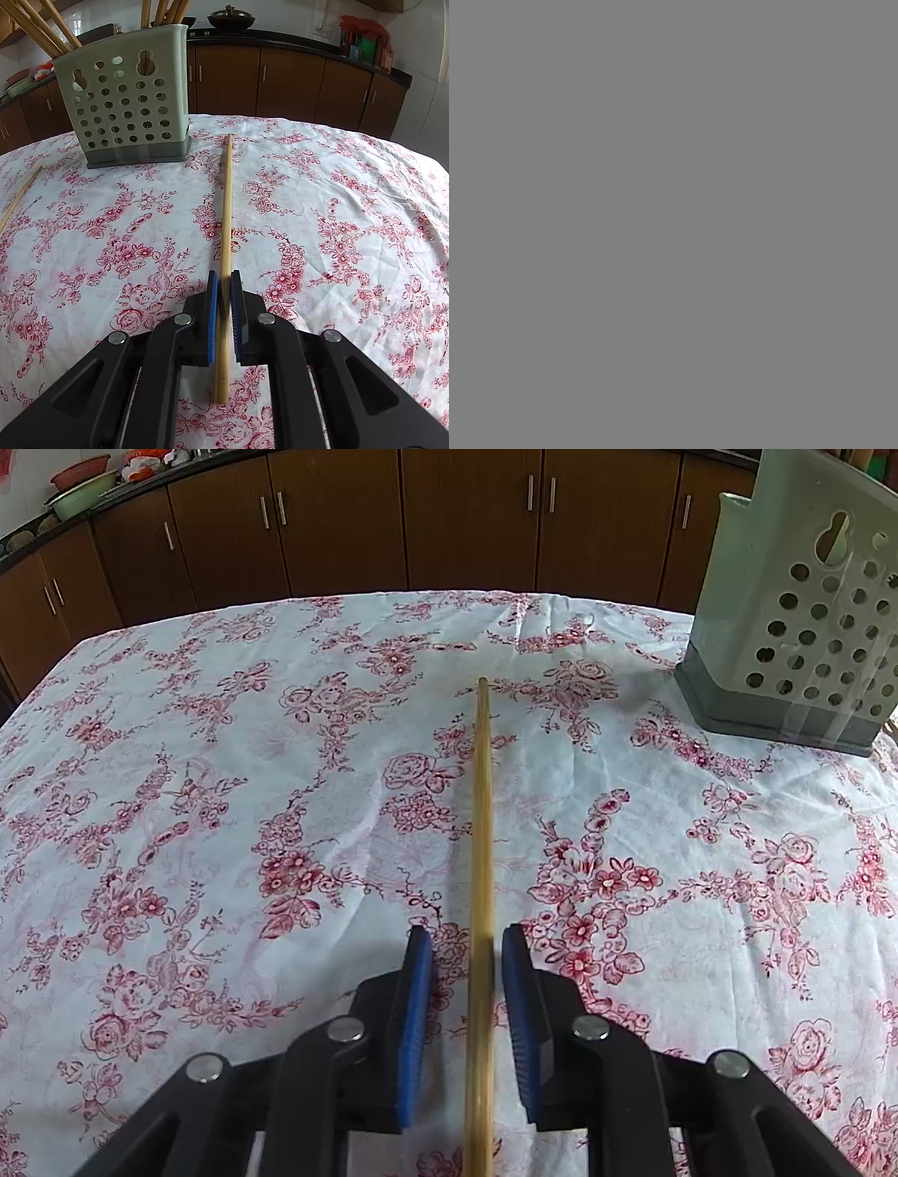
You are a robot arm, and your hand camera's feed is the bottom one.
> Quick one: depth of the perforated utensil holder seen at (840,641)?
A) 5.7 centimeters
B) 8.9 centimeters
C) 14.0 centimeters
C)
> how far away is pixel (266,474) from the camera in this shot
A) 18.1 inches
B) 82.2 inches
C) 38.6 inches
C)
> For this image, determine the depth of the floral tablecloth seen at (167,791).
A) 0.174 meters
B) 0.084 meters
A)
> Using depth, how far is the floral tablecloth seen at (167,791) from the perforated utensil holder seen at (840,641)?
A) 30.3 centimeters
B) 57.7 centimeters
A)
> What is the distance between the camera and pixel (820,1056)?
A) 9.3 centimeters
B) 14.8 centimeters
A)
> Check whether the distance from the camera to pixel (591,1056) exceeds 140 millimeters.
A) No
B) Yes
A)
